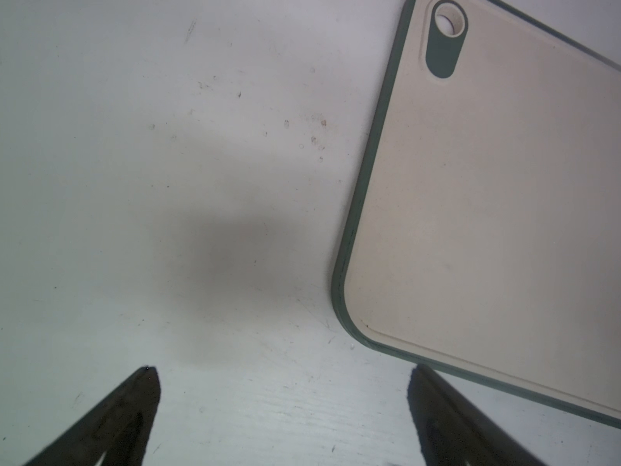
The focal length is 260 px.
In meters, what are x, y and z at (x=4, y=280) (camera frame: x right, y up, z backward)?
(-0.172, -0.025, -0.130)

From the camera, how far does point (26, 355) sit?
0.13m

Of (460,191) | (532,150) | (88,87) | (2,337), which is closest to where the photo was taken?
(2,337)

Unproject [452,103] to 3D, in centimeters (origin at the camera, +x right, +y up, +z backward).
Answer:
(10.9, 9.4, -21.3)

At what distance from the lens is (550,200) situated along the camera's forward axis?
0.746 ft

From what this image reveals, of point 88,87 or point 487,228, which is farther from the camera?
point 487,228

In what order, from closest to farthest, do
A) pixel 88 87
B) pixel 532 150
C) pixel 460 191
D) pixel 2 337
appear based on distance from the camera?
pixel 2 337 < pixel 88 87 < pixel 460 191 < pixel 532 150

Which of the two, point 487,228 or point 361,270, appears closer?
point 361,270

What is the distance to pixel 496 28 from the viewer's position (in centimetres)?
23.2

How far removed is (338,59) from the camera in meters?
0.20

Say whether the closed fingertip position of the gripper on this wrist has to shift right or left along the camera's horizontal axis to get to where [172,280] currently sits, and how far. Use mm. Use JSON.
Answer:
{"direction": "left", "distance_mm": 76}

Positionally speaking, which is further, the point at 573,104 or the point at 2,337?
the point at 573,104

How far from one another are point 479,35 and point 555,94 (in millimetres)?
82

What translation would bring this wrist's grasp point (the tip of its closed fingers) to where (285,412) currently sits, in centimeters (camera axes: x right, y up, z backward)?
(-0.7, -5.6, -6.8)

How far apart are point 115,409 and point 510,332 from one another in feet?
0.80

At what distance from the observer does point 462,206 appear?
0.21m

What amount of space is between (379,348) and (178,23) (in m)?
0.25

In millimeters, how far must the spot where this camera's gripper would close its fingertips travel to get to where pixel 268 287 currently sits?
77

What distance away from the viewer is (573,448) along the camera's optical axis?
0.21 m

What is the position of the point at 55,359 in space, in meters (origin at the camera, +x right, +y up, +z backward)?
(-0.143, -0.066, -0.134)

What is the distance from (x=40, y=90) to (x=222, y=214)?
13.1 centimetres

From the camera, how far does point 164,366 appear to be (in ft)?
0.49

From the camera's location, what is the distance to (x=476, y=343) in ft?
0.65

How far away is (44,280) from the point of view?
136 millimetres

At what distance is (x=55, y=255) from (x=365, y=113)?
22.0 centimetres

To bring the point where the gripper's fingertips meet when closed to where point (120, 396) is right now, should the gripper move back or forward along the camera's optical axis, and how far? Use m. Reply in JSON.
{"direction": "back", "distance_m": 0.024}

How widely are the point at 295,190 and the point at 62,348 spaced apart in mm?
163
